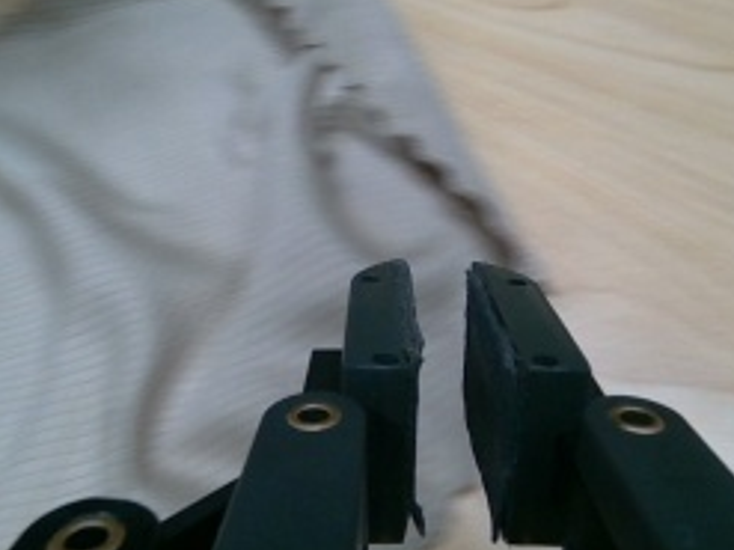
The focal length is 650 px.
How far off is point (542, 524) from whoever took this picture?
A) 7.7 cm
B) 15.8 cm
A
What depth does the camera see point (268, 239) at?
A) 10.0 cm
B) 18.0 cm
B
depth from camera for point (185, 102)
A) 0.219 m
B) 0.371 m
A
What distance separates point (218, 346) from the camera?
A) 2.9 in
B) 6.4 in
B
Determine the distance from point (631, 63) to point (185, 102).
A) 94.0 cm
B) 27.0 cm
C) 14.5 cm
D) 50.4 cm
C
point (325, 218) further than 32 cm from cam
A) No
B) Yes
A
